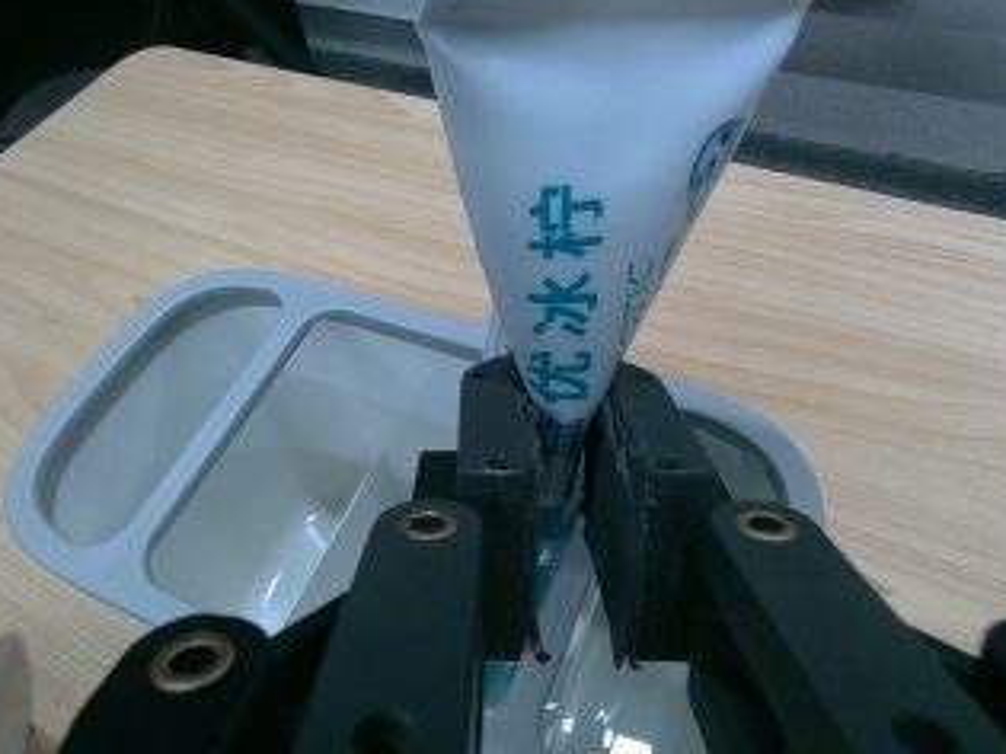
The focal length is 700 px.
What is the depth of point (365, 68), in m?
1.494
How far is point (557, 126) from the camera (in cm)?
6.5
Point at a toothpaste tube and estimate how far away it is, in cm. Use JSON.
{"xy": [602, 81], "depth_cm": 6.3}
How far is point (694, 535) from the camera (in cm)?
7.5
